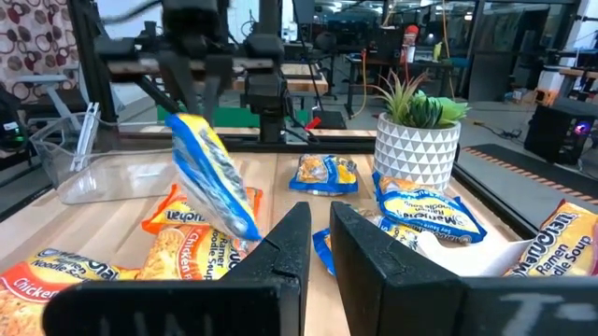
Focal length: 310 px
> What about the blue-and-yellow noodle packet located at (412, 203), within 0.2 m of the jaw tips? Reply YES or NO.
NO
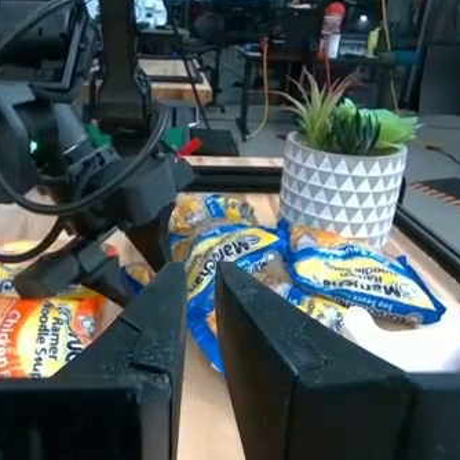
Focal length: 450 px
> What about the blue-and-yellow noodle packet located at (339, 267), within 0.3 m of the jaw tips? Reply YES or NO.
NO
